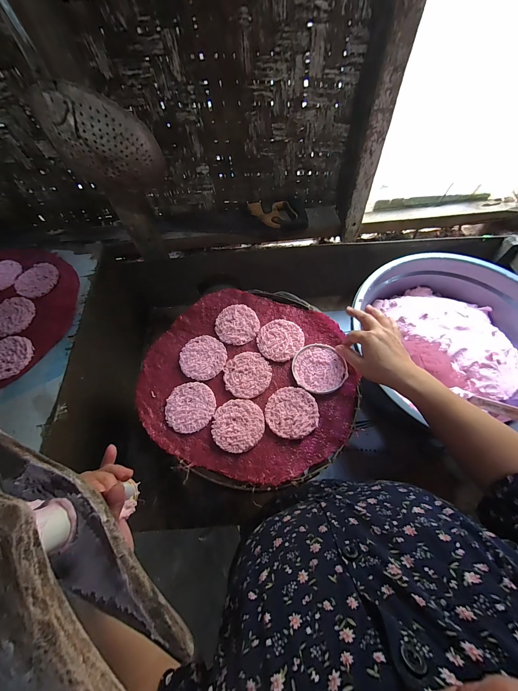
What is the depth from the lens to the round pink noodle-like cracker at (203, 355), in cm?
46.3
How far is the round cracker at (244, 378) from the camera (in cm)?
44.7
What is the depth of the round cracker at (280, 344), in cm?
47.0
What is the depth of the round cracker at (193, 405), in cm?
42.3
